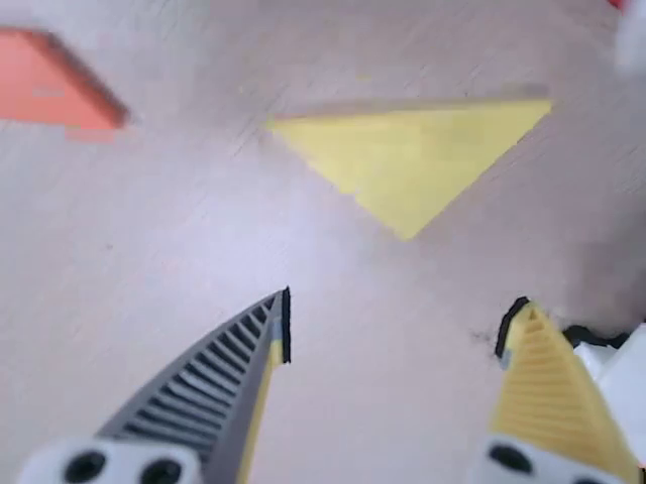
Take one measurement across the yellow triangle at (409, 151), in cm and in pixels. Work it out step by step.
Actual size: about 5.1 cm
Edges: (408, 101), (412, 237)
Size in pixels = sqrt((412 - 408)^2 + (237 - 101)^2) = 136 px
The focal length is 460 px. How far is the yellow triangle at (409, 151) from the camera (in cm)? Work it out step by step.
Depth = focal length * actual size / size in pixels = 460 * 5.1 / 136 = 17.2 cm
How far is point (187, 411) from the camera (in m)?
0.083
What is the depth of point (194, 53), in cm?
14.0
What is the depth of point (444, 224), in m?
0.177
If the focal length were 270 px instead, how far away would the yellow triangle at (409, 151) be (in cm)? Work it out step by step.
Depth = focal length * actual size / size in pixels = 270 * 5.1 / 136 = 10.1 cm
